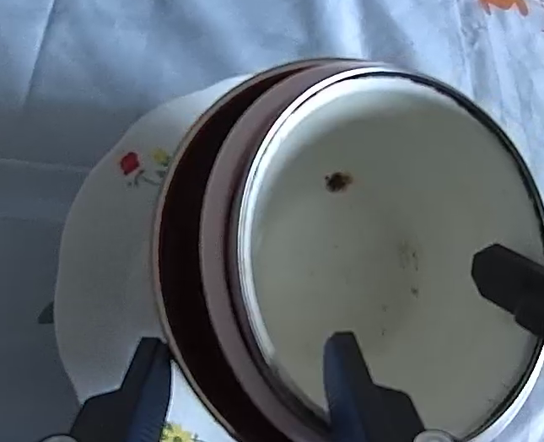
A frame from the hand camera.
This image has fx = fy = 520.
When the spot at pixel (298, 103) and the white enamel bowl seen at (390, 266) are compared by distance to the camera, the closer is the spot at pixel (298, 103).
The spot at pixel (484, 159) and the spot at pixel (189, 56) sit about 0.156 metres from each other.
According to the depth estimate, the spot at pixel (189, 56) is 0.248 metres from the camera.
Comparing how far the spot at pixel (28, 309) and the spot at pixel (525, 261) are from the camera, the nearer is the spot at pixel (525, 261).
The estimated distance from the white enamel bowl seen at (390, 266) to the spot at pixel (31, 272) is 0.148 metres.
